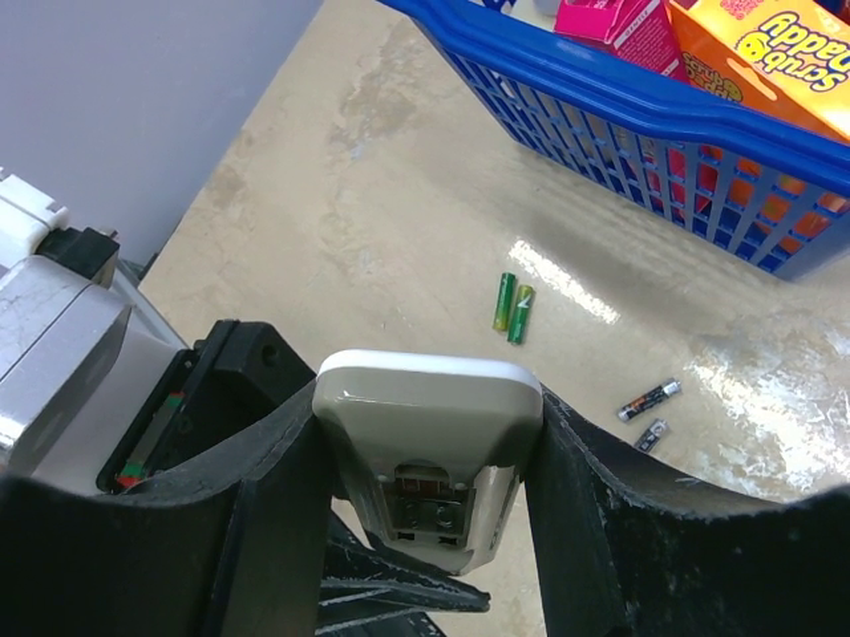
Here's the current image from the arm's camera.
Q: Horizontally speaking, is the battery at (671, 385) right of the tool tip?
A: yes
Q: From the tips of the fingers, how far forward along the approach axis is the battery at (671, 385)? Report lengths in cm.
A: 10.2
